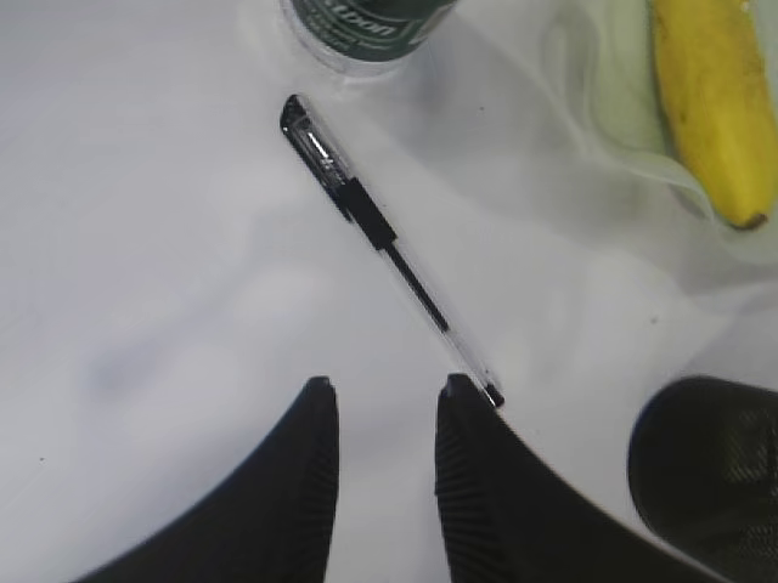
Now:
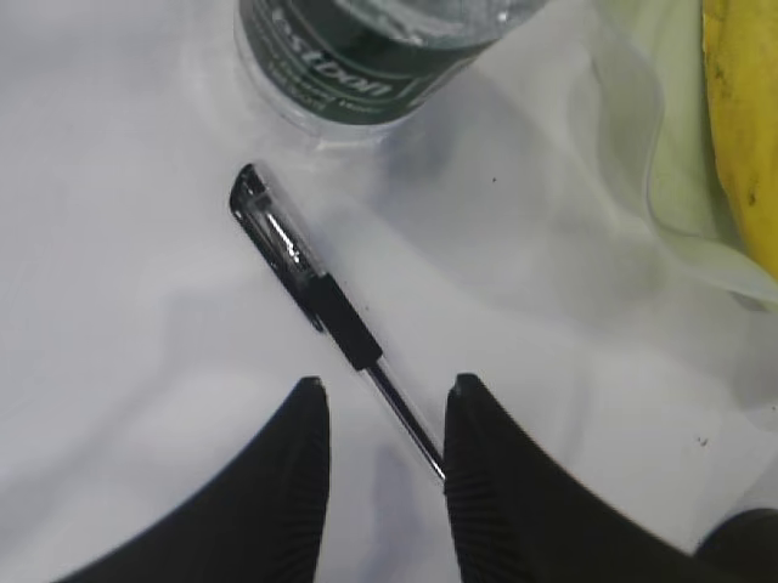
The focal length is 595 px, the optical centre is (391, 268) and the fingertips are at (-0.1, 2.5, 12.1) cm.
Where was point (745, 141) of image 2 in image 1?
[679, 73]
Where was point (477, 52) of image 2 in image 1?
out of view
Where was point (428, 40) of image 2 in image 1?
out of view
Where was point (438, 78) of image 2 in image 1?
[427, 21]
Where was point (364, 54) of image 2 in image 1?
[376, 6]
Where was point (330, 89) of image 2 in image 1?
[352, 32]
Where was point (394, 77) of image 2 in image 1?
[397, 20]
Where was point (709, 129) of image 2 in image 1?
[655, 64]
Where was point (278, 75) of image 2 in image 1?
[314, 25]
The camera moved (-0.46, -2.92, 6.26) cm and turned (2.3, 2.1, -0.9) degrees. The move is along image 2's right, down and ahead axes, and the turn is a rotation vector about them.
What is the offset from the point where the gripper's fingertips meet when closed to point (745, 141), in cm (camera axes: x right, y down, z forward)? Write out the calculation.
Match in image 1: (679, 73)
Lens distortion: small
Without the rotation = (679, 73) rotated by (-2.3, -2.1, 0.9) degrees = (652, 106)
Parallax in x = 652 - 745 = -93 px
Pixels from centre = 652 - 391 = 261 px
Depth = (focal length * move right - pixels from centre * move ahead) / parallax = (595 * (-0.46) - 261 * 6.26) / (-93) = (-273.7 - 1633.86) / (-93) = -1907.56 / (-93) = 20.5 cm
Right of the camera = (x - centre x) * depth / focal length = (745 - 391) * 20.5 / 595 = 12.2 cm
Down from the camera = (y - centre y) * depth / focal length = (141 - 268) * 20.5 / 595 = -4.4 cm
From the fingertips = (right, down, depth) - fingertips = (12.2, -4.4, 20.5) - (-0.1, 2.5, 12.1) = (12.3, -6.9, 8.4) cm
Between the fingers? no
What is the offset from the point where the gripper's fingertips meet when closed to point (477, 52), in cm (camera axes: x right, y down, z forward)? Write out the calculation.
Match in image 1: out of view, so can't triangulate
Depth by eye ≈ 12.2 cm
Right of the camera = (x - centre x) * depth / focal length = (477 - 391) * 12.2 / 595 = 1.8 cm
Down from the camera = (y - centre y) * depth / focal length = (52 - 268) * 12.2 / 595 = -4.4 cm
From the fingertips = (right, down, depth) - fingertips = (1.8, -4.4, 12.2) - (-0.1, 2.5, 12.1) = (1.9, -6.9, 0.1) cm
Between the fingers? no
